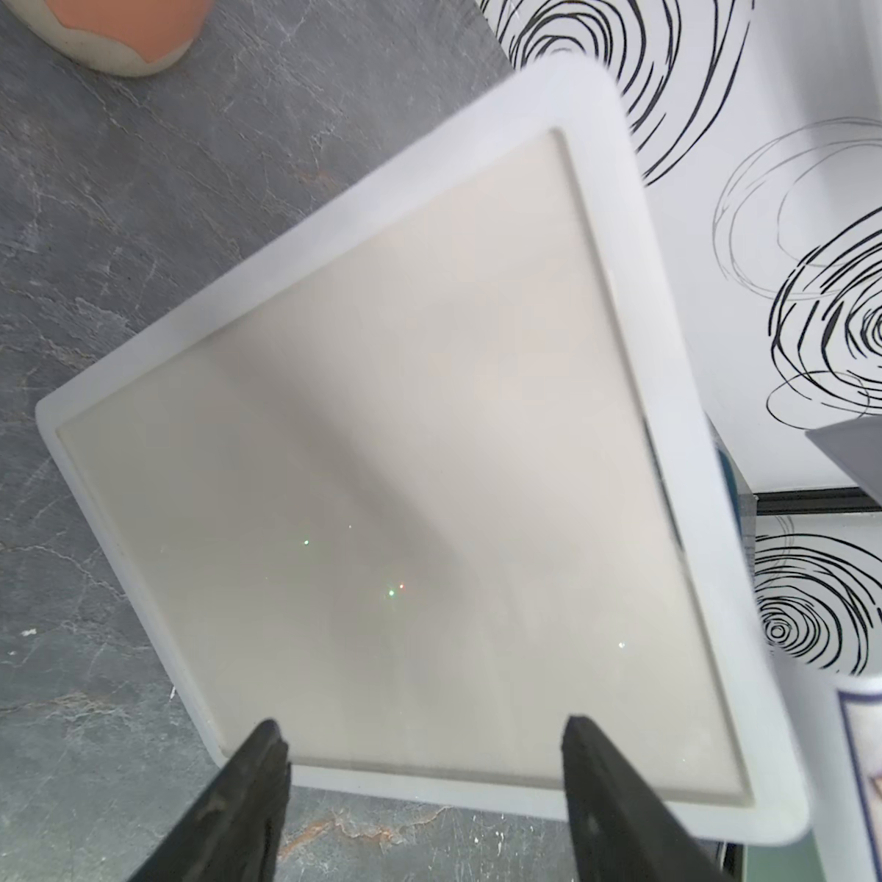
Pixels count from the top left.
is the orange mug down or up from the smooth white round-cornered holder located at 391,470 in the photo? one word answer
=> up
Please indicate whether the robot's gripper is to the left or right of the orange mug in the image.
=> right
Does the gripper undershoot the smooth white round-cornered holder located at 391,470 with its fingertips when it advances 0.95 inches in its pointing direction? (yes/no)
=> yes
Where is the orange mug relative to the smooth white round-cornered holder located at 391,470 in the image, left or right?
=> left
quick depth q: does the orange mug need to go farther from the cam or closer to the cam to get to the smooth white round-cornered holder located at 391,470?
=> closer
